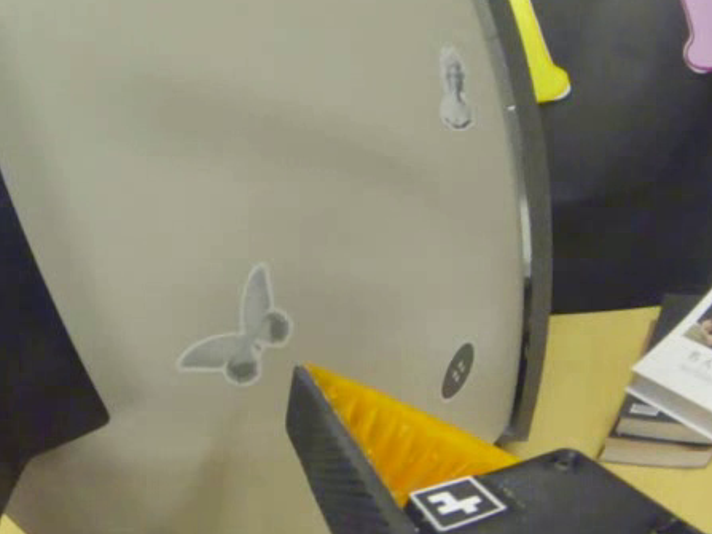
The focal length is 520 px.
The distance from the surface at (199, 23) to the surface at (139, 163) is 2 inches.
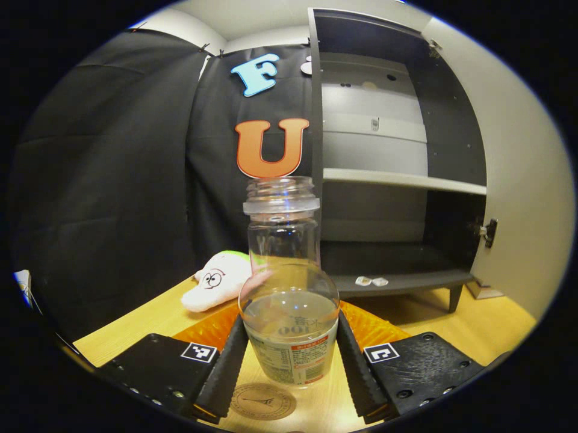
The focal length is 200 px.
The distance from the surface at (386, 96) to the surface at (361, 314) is 26 inches.
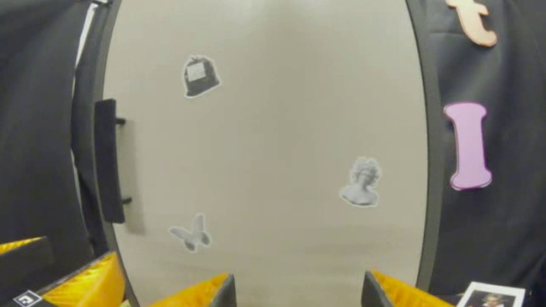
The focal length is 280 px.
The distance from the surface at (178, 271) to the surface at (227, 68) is 11 inches.
